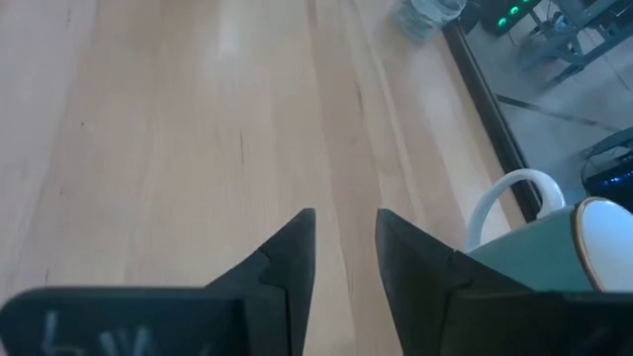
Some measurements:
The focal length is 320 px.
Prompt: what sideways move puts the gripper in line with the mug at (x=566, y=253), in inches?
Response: 4.9 inches right

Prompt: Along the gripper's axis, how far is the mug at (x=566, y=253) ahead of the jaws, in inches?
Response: 2.0 inches

